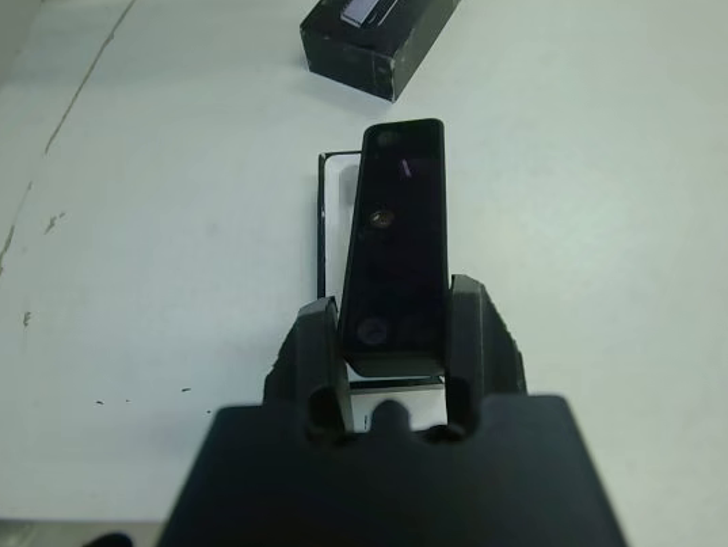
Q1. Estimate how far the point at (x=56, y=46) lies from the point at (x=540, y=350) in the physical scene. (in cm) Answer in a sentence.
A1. The straight-line distance between the point at (x=540, y=350) and the point at (x=56, y=46) is 32.2 centimeters.

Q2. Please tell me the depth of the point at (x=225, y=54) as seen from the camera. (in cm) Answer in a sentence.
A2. The camera sees the point at (x=225, y=54) at a depth of 25.0 centimeters.

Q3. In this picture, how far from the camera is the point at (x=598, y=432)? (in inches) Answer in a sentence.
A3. In this image, the depth of the point at (x=598, y=432) is roughly 5.9 inches.

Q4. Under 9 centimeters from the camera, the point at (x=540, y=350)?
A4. no

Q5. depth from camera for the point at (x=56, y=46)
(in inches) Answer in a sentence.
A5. The point at (x=56, y=46) has a depth from the camera of 10.3 inches.

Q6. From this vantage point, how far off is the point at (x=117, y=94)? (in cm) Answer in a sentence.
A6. The distance between the lens and the point at (x=117, y=94) is 24.3 centimeters.

